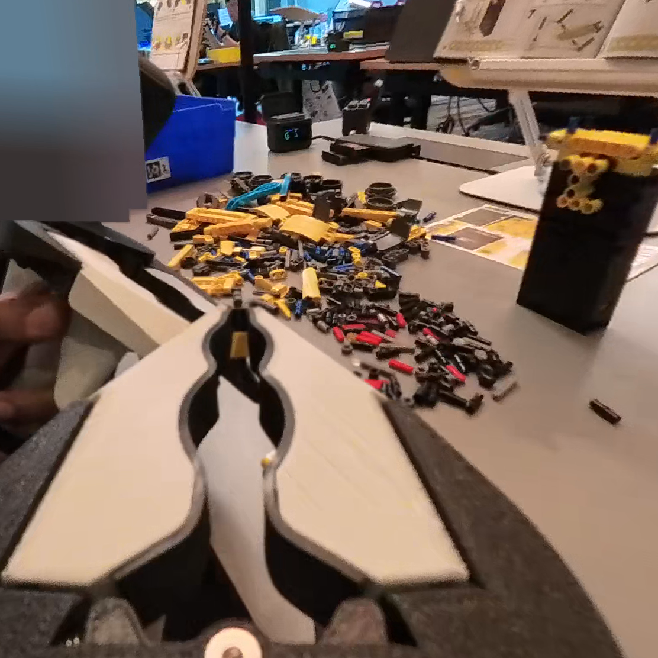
Q: At what distance from the camera does the black-and-yellow tower located at <576, 244> appear?
A: It's about 0.352 metres away.
Q: What depth does the camera see the spot at <129, 332> at?
A: Approximately 0.148 metres.
Q: Tell me how far into the scene the stand located at <625, 76> sits, measured from the camera.
A: It's about 0.475 metres away.
Q: depth of the spot at <323, 608>
A: The spot at <323, 608> sits about 0.070 metres away.
Q: How far into the scene is the spot at <534, 477>, counting from the camera?
A: Depth: 0.249 metres.
Q: Measure the black-and-yellow tower located at <576, 244> to the spot at <534, 477>, straight line.
A: I'd say 0.174 metres.
Q: Which has the larger depth value, the spot at <237, 80> or the spot at <358, 431>?
A: the spot at <237, 80>
